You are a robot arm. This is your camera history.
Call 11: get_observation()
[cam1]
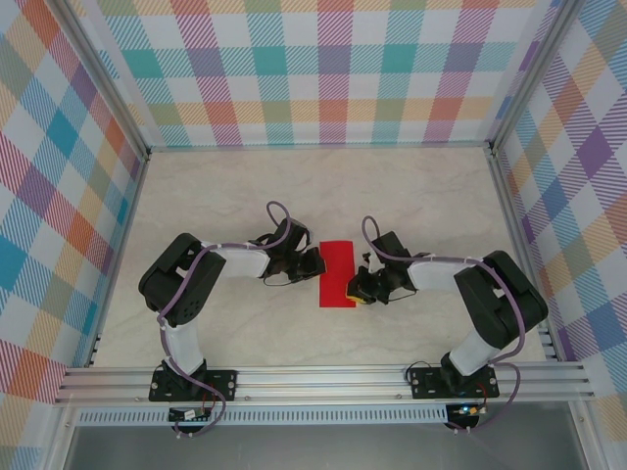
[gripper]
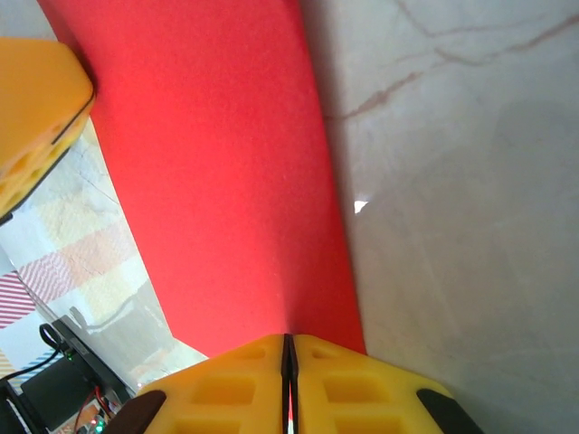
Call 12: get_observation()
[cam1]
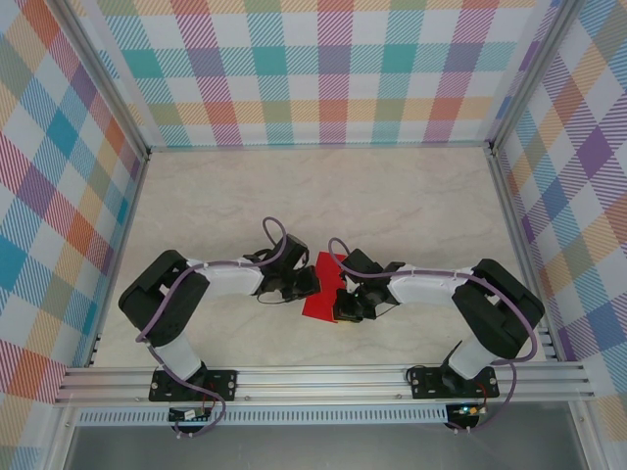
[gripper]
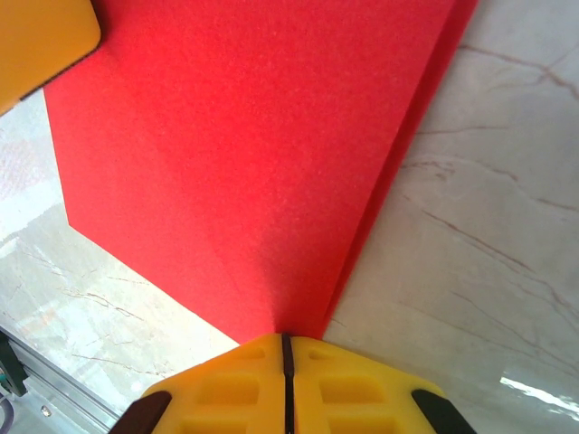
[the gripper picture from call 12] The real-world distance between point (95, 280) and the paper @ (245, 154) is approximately 4 inches.
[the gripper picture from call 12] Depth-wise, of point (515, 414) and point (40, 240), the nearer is point (515, 414).
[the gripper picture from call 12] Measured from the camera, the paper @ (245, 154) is 3 inches away.
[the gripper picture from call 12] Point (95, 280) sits 5 inches from the camera.
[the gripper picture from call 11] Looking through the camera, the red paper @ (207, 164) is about 3 inches away.
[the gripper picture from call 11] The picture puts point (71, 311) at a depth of 14 inches.
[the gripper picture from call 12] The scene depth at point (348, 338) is 3 inches.
